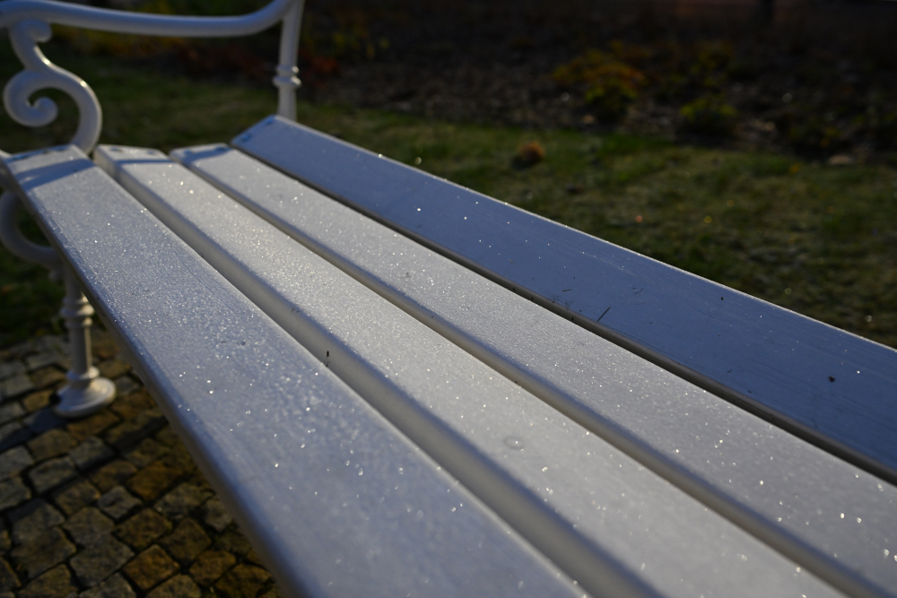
Input: the camera and the small plant located at (x=602, y=82) less than 4.2 metres apart? Yes or no?
Output: yes
Input: Report the depth value at the spot at pixel (x=30, y=299). Measure in meters.
Output: ~1.70 metres
Input: Depth of the stone paving block located at (x=43, y=552) from the viewer? Measure in meters.
Output: ~1.11 metres
Input: Using depth, how far is the spot at pixel (x=55, y=419) from the small plant located at (x=602, y=82)? Measure in meters.
Output: ~2.81 metres
Input: Which is more close to camera, the spot at pixel (x=389, y=293) or the bench leg located at (x=82, y=368)?
Output: the spot at pixel (x=389, y=293)
Input: Tell me the distance from the viewpoint to the spot at pixel (x=55, y=419). Measure in meters.
Output: ~1.37 metres
